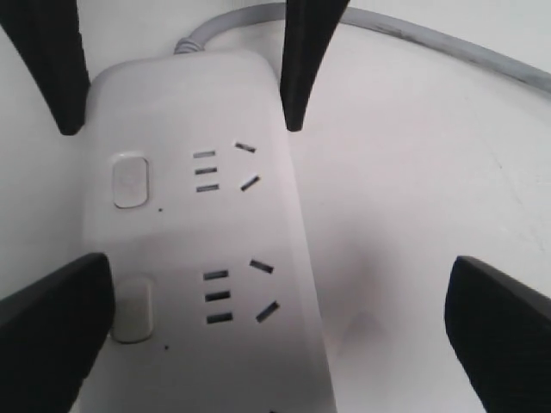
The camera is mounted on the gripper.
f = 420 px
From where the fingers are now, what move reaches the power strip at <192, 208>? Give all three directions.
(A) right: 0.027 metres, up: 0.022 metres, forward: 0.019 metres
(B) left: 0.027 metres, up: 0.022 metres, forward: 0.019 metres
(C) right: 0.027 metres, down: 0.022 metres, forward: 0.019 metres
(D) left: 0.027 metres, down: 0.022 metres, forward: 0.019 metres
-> B
